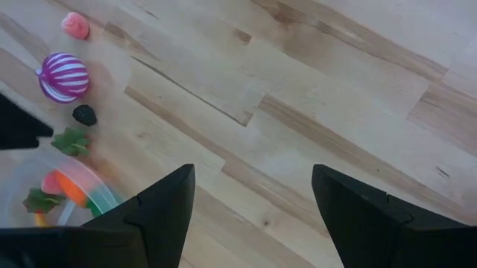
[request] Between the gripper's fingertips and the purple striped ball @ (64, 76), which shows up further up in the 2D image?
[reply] In the 2D image, the purple striped ball @ (64, 76) appears further up.
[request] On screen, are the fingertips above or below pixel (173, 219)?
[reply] In the photo, the fingertips are above pixel (173, 219).
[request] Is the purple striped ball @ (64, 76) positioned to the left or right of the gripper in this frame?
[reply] Left, judging by the image.
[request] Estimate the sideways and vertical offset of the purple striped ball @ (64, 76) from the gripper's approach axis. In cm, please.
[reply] Move 20.7 cm to the left and 2.1 cm up.
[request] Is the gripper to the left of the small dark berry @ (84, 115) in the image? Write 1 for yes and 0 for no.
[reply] 0
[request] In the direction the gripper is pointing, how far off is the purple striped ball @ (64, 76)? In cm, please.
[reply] I'd say 18.0 cm.
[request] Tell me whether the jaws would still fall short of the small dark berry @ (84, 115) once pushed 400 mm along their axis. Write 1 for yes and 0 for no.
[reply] 0
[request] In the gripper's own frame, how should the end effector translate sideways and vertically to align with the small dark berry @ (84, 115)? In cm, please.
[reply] In the gripper frame, pointing the fingers straight at the small dark berry @ (84, 115) calls for a shift of 20.0 cm to the left and 2.8 cm down.
